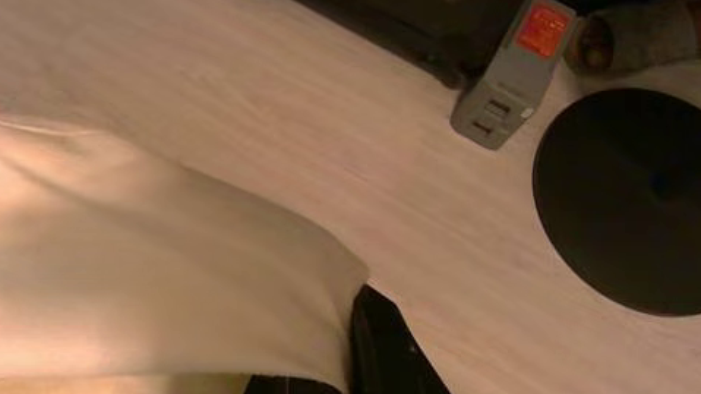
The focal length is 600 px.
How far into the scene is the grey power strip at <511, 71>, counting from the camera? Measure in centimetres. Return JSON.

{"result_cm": 70.5}

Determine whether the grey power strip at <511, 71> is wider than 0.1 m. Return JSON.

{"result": false}

